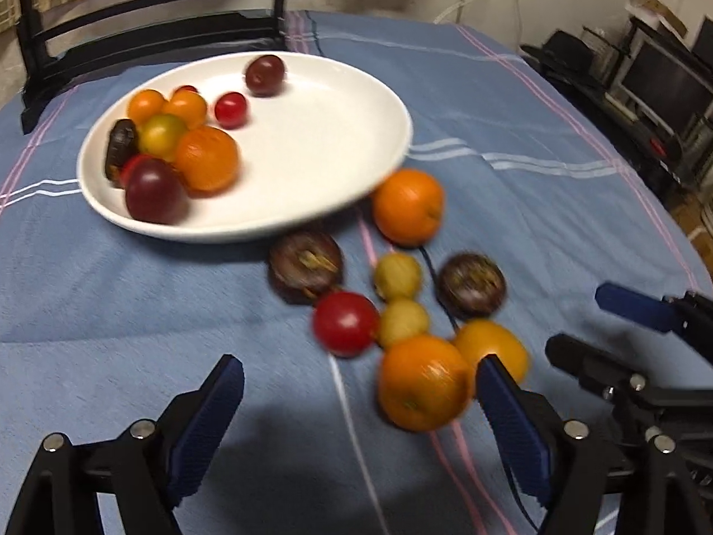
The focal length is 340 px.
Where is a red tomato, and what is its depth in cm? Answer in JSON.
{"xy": [346, 320], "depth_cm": 15.1}
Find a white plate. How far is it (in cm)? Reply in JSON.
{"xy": [322, 143], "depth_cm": 25.5}
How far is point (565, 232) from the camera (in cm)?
25.0
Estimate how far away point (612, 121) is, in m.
0.785
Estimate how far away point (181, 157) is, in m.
0.180
